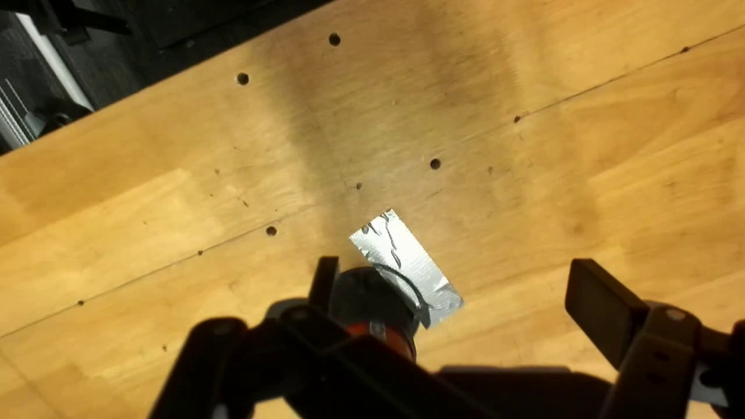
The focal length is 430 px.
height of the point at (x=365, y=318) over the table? 66 mm
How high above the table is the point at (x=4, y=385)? 0 mm
